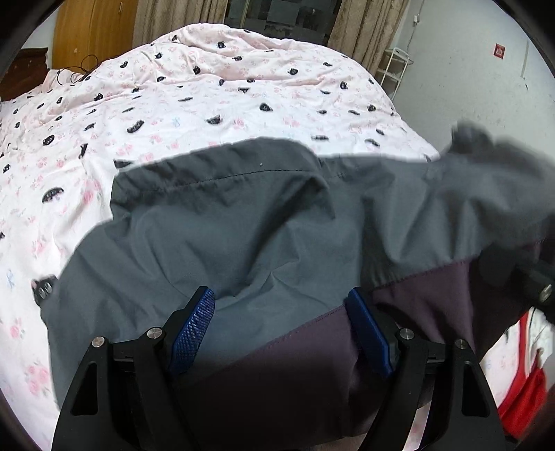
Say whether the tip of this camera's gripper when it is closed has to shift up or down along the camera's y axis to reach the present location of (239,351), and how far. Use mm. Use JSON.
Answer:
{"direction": "down", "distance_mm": 23}

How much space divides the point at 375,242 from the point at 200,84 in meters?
0.565

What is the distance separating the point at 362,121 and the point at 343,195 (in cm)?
41.7

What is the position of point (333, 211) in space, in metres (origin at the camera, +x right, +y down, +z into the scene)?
(0.036, -0.015, 0.132)

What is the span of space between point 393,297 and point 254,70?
2.213ft

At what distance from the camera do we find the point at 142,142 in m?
0.221

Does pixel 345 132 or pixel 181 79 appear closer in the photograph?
pixel 345 132

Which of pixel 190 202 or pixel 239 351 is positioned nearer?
pixel 239 351

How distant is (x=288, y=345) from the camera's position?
95 millimetres

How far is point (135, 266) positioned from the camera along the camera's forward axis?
0.356 feet

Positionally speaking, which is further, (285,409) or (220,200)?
(220,200)

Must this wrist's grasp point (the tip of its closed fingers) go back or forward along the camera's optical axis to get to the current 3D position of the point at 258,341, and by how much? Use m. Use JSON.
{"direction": "back", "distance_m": 0.034}

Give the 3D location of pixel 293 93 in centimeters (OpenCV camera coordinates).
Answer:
(3.8, -34.5, 43.9)

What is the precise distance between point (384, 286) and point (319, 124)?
329 millimetres

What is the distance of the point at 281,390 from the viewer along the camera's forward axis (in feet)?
0.252

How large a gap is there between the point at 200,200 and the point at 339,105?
53.1 centimetres

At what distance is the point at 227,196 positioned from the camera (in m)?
0.118

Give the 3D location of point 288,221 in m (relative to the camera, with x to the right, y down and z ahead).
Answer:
(0.006, -0.008, 0.129)

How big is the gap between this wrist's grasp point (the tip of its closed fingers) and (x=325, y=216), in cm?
5.5

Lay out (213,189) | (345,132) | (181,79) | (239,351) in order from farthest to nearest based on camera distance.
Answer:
(181,79)
(345,132)
(213,189)
(239,351)

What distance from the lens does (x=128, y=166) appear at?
158 mm

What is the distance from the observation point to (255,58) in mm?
487

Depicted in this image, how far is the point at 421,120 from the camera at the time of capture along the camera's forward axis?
1219 millimetres

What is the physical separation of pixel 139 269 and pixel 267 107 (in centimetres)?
36.0

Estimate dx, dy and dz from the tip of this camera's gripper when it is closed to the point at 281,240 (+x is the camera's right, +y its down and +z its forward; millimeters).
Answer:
(2, -31, -4)

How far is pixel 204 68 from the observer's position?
475 mm

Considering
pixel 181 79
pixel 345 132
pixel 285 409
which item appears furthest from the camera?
pixel 181 79
